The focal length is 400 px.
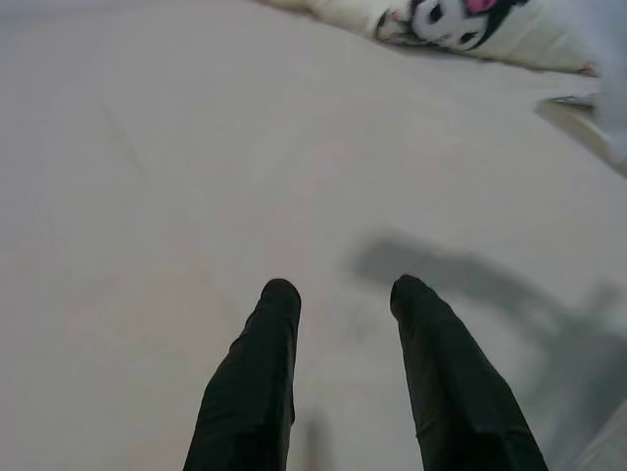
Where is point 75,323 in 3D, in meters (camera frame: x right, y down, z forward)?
(-0.138, 0.052, 0.226)

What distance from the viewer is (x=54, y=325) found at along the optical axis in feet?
0.737

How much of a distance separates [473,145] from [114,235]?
32.2 cm

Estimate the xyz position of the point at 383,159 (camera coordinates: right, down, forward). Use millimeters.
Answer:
(58, -65, 358)

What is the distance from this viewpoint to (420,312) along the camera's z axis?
8.7 cm

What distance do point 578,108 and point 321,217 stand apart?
1.067 ft

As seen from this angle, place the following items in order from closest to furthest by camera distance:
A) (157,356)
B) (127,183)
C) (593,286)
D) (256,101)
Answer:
1. (157,356)
2. (593,286)
3. (127,183)
4. (256,101)

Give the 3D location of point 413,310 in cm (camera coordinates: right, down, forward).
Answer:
(2.1, 1.7, 8.9)

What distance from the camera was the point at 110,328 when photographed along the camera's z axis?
0.225 metres

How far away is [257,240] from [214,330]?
7.4 centimetres

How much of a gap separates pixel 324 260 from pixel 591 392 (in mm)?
167

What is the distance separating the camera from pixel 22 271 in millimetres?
252

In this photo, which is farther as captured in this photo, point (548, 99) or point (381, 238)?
point (548, 99)

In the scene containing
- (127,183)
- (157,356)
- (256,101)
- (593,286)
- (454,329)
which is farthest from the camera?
(256,101)

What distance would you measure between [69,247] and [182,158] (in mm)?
121

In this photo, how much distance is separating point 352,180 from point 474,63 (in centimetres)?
32.7

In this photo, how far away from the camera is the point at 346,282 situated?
256 millimetres

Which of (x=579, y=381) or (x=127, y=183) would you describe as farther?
(x=127, y=183)

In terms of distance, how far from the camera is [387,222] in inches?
11.71

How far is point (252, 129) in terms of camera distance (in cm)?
39.0

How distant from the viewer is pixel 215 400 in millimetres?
65

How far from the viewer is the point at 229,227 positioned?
28.8 cm

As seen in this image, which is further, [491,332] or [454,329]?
[491,332]
